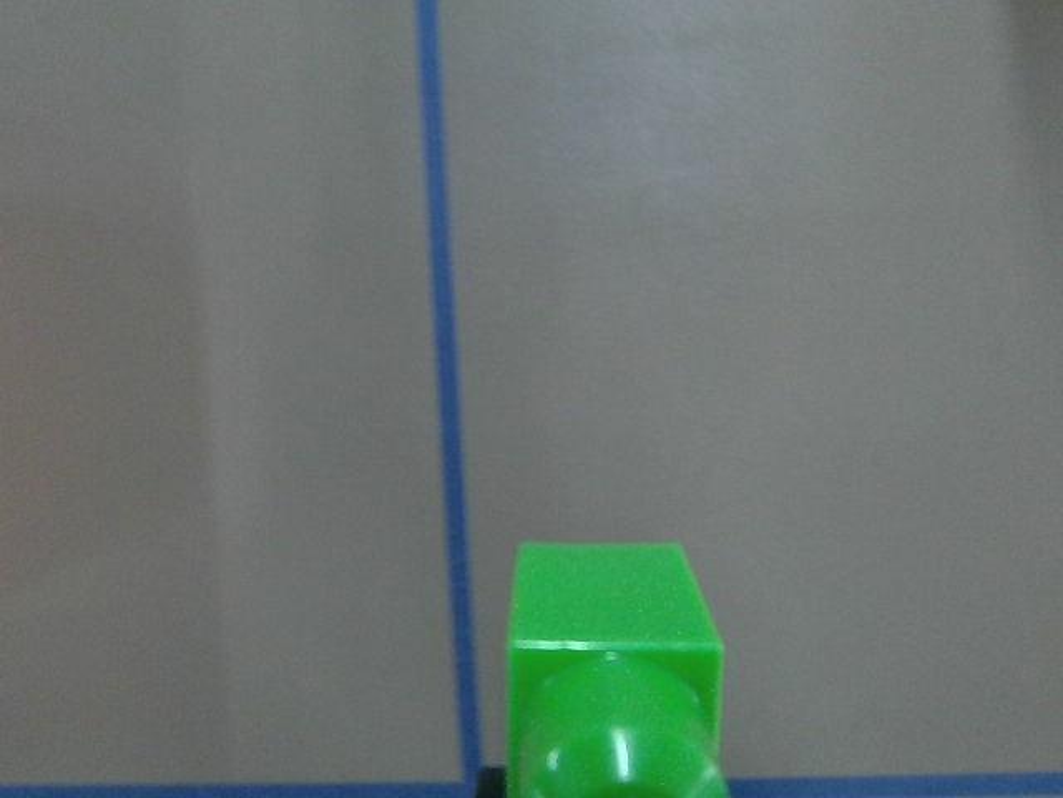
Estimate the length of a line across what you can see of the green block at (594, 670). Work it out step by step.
Physical size: about 3.5 cm
Endpoints: (509, 670), (721, 670)
Size in the image = 721 - 509 = 212 px
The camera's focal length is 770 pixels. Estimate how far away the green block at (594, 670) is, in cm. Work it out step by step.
Distance = focal length * physical size / size in the image = 770 * 3.5 / 212 = 12.7 cm
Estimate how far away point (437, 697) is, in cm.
34.2
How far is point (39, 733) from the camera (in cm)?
36.2
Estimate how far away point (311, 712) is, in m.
0.35
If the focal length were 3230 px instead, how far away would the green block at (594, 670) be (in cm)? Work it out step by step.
Distance = focal length * physical size / size in the image = 3230 * 3.5 / 212 = 53.3 cm
